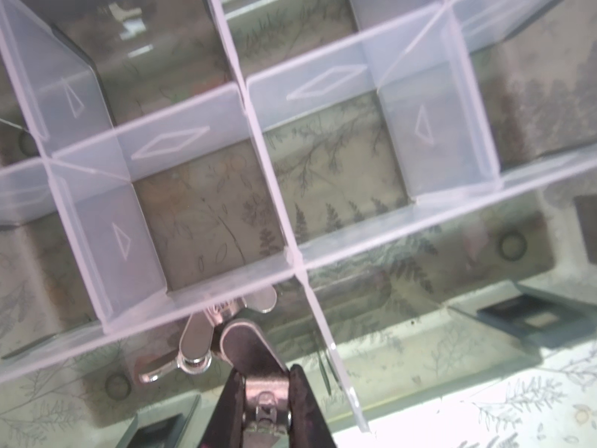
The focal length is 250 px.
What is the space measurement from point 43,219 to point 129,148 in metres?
0.091

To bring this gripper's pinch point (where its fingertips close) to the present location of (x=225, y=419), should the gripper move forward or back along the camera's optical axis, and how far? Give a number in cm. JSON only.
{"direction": "back", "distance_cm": 2.7}

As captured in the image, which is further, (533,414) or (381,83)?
(533,414)

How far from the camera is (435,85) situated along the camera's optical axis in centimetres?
10.6

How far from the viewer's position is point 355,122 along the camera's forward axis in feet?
0.488

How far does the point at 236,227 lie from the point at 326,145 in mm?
67

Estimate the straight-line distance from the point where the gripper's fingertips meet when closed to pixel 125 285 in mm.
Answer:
69

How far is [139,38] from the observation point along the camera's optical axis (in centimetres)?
13.3

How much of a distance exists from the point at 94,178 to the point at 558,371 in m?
0.266

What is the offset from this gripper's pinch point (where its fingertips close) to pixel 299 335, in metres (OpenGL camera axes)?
(0.013, -0.007, -0.055)

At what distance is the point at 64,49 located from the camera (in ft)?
0.358

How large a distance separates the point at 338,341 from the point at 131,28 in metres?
0.201

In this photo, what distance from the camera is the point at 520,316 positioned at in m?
0.128

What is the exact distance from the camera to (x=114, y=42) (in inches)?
5.12

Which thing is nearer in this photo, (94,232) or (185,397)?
(94,232)

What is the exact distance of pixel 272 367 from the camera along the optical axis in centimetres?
8.4

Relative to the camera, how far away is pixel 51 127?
85mm

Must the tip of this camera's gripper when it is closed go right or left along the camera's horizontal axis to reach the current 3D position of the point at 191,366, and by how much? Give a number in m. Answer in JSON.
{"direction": "left", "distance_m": 0.043}

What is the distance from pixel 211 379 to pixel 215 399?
1.1 centimetres

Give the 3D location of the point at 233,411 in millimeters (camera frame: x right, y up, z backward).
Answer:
(-18, -49, -67)

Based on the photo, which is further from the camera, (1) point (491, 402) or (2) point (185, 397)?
(1) point (491, 402)

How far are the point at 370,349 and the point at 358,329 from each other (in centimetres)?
1.4

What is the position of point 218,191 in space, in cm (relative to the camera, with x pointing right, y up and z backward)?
(-4.7, 1.7, -14.1)

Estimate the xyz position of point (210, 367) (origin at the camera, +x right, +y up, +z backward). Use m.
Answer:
(-0.052, -0.079, -0.140)

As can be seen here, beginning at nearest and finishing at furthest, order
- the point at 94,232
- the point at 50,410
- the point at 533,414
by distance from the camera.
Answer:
the point at 94,232 → the point at 50,410 → the point at 533,414

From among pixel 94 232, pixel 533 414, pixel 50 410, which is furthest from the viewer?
pixel 533 414

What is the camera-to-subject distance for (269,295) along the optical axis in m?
0.135
